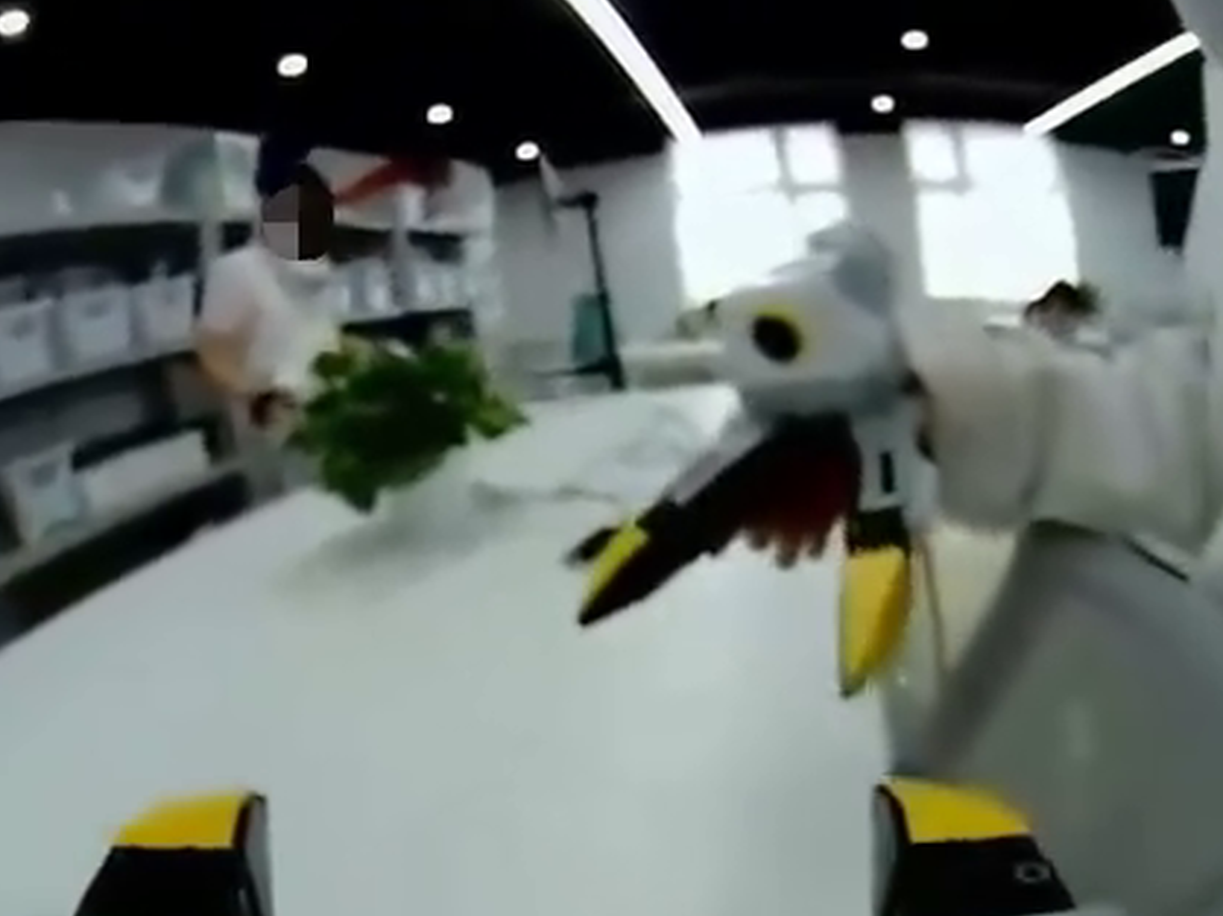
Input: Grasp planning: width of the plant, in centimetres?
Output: 28.2
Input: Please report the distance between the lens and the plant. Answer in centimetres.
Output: 83.0
